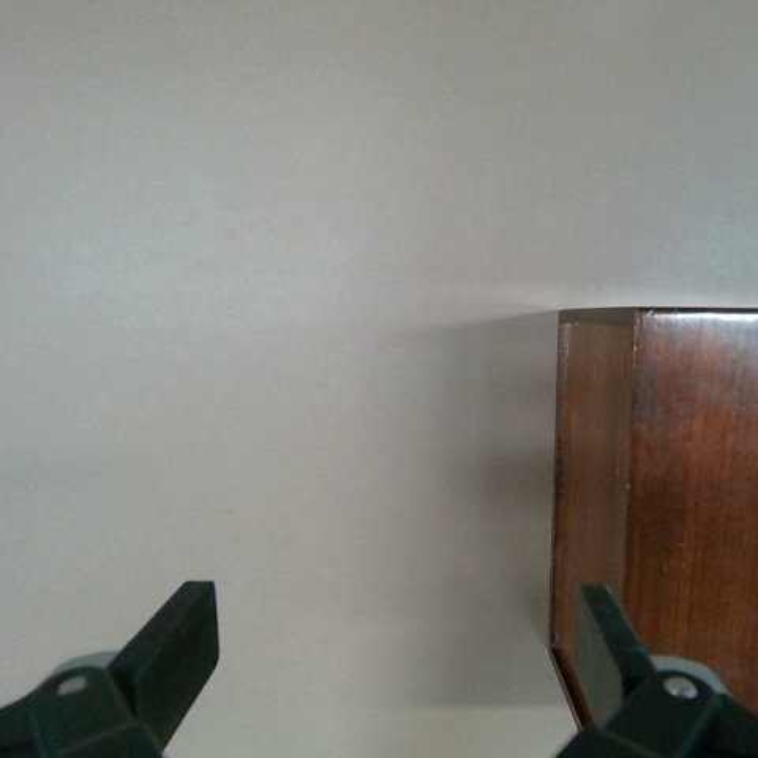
| the dark reddish-brown wooden box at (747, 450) along-axis distance ahead of gripper | 226 mm |
| gripper aim correction toward the dark reddish-brown wooden box | right by 210 mm / up by 1 mm |
